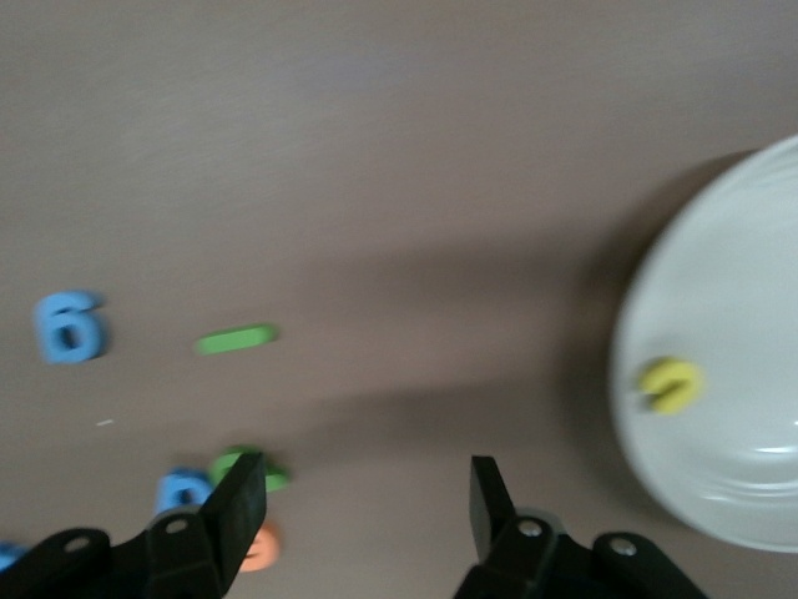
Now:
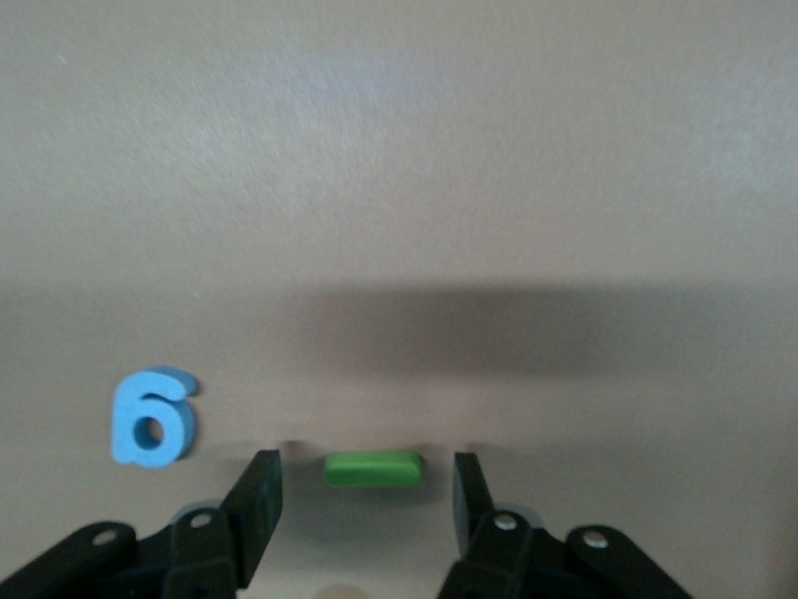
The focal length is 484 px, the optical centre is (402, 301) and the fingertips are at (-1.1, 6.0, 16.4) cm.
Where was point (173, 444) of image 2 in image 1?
[90, 347]
